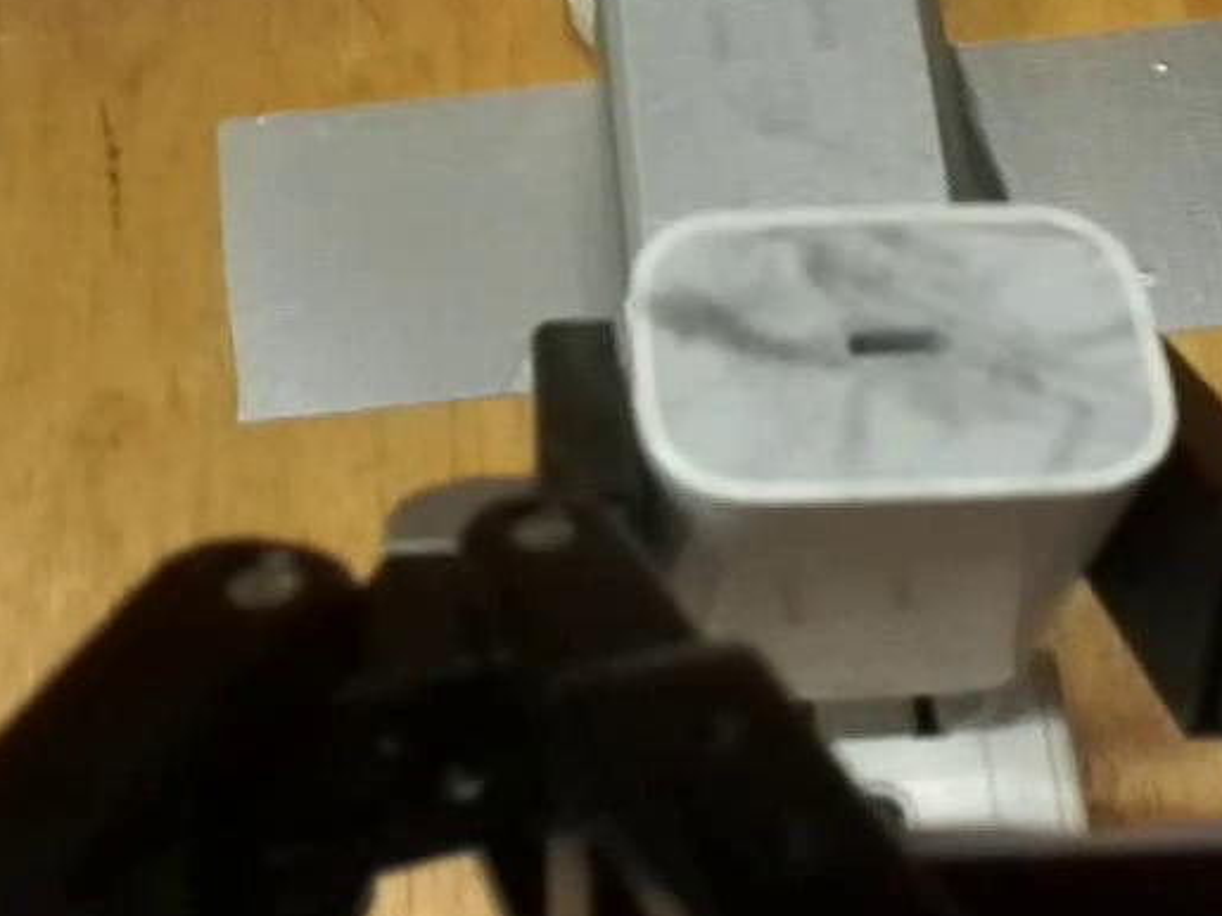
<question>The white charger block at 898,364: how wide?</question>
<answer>42 mm</answer>
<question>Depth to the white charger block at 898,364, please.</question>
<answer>141 mm</answer>
